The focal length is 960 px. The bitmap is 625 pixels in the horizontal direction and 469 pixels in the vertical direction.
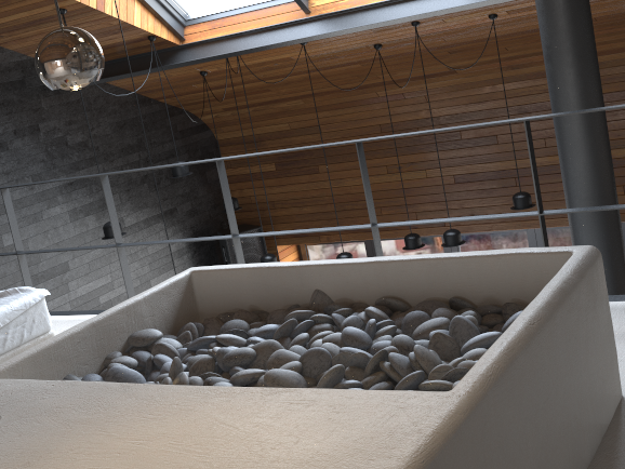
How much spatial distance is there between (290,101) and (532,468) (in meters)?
7.92

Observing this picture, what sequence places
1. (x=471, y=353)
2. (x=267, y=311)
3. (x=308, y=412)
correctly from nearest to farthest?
(x=308, y=412)
(x=471, y=353)
(x=267, y=311)

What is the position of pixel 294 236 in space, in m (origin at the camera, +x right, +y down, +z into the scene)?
(-0.21, 0.02, 11.05)

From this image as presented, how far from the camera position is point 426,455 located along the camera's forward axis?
2.11 metres

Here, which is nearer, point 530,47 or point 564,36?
point 564,36

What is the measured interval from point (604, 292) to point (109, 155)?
6.92 metres

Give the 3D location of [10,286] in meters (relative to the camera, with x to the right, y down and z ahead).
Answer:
(-2.66, 0.46, 8.36)

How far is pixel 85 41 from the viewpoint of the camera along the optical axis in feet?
6.48

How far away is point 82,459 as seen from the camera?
2.40 metres

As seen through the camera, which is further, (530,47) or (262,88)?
(262,88)

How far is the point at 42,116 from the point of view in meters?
8.81

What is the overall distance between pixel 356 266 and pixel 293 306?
347 millimetres

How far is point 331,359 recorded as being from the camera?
3.27m

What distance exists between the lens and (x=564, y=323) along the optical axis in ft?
9.82

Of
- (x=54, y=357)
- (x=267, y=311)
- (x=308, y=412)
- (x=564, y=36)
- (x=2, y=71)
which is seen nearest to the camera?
(x=308, y=412)

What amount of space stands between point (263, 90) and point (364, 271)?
629 centimetres

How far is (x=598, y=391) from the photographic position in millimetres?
3274

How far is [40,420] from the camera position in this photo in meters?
2.74

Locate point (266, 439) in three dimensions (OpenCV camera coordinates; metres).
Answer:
(-0.11, 0.49, 2.32)

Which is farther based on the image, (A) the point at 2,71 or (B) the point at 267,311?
(A) the point at 2,71

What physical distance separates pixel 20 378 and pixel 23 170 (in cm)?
549

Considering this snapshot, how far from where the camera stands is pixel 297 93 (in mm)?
10023

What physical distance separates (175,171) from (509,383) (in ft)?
20.1
